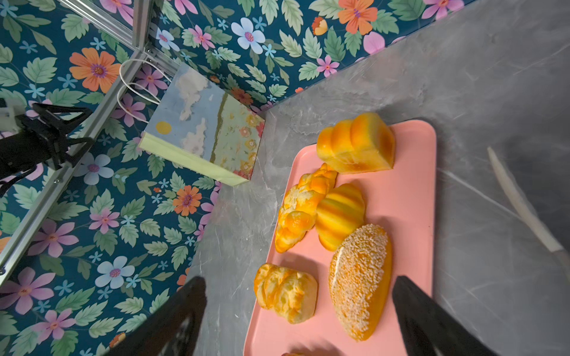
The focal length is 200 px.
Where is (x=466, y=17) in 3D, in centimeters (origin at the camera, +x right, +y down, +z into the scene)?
(24.4, -21.1, 29.0)

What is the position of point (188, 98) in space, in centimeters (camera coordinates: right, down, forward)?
(-27.7, -17.4, 50.1)

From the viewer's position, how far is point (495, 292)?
0.557ft

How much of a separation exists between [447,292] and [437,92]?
0.234 m

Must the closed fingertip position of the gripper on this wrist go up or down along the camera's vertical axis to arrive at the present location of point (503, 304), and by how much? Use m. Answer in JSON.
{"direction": "down", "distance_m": 0.053}

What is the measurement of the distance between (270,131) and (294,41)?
0.793 ft

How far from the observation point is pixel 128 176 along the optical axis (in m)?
0.635

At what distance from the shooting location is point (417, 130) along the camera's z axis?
27.2 centimetres

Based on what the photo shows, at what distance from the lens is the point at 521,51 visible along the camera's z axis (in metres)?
0.225

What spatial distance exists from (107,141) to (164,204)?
0.794ft

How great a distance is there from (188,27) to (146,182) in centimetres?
46.7

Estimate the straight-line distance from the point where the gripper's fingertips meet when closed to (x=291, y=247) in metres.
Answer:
0.276

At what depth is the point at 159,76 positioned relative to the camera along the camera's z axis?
2.282 ft

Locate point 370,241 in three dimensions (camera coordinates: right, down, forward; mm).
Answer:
(79, 71, 221)

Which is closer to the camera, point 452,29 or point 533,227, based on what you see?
point 533,227

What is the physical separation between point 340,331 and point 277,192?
27.6 cm

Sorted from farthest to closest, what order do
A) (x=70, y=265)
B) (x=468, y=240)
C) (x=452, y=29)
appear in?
(x=70, y=265)
(x=452, y=29)
(x=468, y=240)

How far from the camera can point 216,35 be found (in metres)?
0.531

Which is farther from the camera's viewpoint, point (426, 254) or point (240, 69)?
point (240, 69)

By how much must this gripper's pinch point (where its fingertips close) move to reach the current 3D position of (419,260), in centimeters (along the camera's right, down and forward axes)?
(13.0, 3.8, 12.1)

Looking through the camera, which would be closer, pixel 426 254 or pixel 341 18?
pixel 426 254

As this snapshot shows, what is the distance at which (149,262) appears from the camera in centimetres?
66.2

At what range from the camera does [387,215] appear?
258 mm

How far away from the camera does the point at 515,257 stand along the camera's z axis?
0.169 metres

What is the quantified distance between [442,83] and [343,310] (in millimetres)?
301

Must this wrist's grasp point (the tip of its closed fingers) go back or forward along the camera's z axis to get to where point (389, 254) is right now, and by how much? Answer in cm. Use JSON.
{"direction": "forward", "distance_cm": 12.5}

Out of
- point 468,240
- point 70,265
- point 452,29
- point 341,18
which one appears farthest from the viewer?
point 70,265
